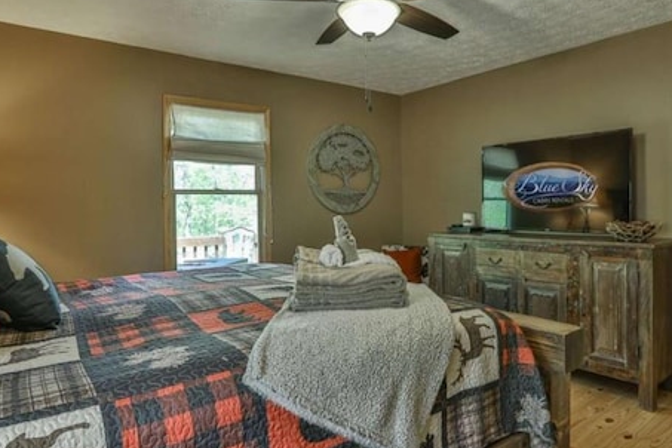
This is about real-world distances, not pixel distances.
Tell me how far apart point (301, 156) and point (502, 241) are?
1.95m

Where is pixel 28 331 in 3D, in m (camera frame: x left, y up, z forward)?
(0.96, -0.34, 1.52)

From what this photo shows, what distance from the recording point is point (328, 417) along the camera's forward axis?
1.14 meters

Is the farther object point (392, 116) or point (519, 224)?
point (392, 116)

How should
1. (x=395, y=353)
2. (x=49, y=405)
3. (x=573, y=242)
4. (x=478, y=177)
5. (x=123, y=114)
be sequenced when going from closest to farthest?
(x=49, y=405), (x=395, y=353), (x=573, y=242), (x=123, y=114), (x=478, y=177)

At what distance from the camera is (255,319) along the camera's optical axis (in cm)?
156

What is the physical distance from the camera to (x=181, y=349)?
4.17ft

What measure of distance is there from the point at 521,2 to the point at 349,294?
2179 millimetres

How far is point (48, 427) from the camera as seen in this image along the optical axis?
90 cm

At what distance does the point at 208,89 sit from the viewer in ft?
12.5

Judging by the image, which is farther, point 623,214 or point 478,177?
point 478,177

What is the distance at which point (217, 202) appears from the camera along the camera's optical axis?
12.8ft

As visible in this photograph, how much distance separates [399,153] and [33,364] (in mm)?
4154

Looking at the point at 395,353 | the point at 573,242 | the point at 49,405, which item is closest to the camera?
the point at 49,405

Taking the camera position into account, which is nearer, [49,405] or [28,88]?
[49,405]

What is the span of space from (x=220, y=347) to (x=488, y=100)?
3507 millimetres

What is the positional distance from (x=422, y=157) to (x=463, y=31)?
1710 millimetres

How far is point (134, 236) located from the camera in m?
3.52

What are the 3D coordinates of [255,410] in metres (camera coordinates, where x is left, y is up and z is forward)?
(0.18, -0.43, 1.07)

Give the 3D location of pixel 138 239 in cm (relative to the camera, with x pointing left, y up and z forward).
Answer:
(145, -12, 354)

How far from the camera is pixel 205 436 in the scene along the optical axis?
1.00m

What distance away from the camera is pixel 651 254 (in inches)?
99.8

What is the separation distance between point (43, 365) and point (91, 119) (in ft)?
8.65
